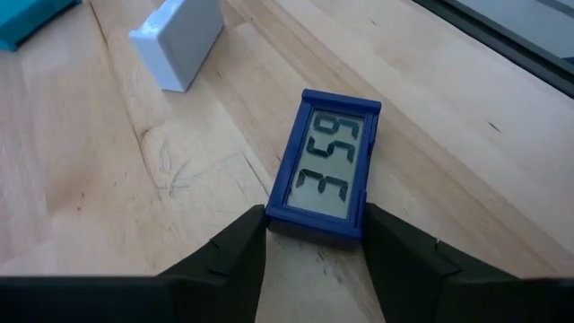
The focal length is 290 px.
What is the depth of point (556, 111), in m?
0.134
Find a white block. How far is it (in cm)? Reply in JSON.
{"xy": [178, 40], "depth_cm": 14.2}
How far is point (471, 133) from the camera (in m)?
0.131
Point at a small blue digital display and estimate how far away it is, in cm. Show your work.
Location: (327, 166)
Edges: (310, 241), (337, 94)
Span in pixels = sqrt((337 - 310)^2 + (241 - 94)^2) = 149 px
Real span: about 6.0 cm
Depth = focal length * real span / span in pixels = 290 * 6.0 / 149 = 11.7 cm
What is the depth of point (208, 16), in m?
0.163
